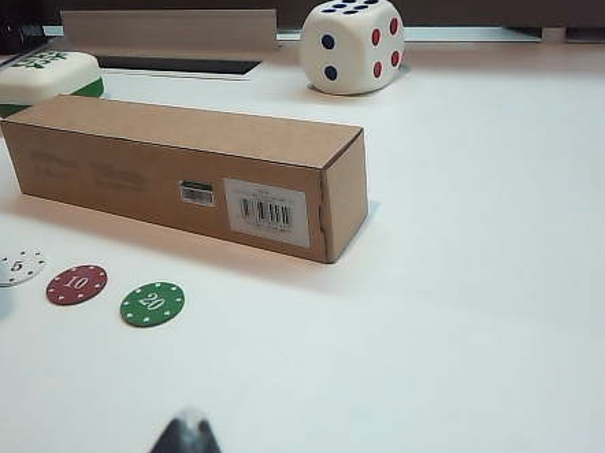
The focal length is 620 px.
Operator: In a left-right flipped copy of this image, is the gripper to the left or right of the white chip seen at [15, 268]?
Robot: left
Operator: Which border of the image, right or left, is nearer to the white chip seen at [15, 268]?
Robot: left
